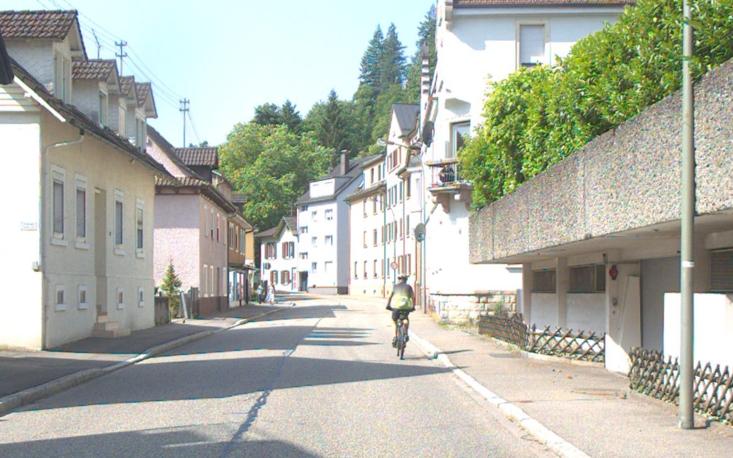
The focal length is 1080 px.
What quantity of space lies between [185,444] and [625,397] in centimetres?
632

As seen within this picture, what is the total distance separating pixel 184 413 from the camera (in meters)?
13.0

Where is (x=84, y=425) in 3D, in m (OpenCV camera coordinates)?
(-3.27, 2.17, 12.41)

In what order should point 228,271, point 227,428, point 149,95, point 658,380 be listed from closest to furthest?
point 227,428 → point 658,380 → point 149,95 → point 228,271

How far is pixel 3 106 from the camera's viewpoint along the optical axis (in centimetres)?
2478

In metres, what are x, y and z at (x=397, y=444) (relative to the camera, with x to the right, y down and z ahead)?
(0.30, 2.01, 10.48)

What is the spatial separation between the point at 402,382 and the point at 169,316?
970 inches

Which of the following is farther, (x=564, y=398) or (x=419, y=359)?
(x=419, y=359)

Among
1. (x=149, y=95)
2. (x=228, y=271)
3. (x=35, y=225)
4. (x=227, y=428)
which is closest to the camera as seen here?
(x=227, y=428)

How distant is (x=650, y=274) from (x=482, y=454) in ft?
37.7

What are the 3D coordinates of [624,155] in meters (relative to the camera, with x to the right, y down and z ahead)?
(3.30, -0.90, 13.94)

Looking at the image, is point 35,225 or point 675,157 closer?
point 675,157

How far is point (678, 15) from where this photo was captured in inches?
462

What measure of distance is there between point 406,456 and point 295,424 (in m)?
2.22

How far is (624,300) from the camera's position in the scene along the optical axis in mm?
20982

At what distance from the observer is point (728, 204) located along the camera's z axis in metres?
10.3

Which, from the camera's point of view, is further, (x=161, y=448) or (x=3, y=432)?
(x=3, y=432)

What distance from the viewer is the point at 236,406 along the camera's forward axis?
13.6m

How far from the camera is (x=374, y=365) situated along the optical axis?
21.1m

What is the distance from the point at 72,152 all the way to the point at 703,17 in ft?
65.1

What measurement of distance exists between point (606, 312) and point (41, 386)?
11305 mm

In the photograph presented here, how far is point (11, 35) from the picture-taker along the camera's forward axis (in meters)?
25.7

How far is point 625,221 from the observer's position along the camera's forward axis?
45.9ft
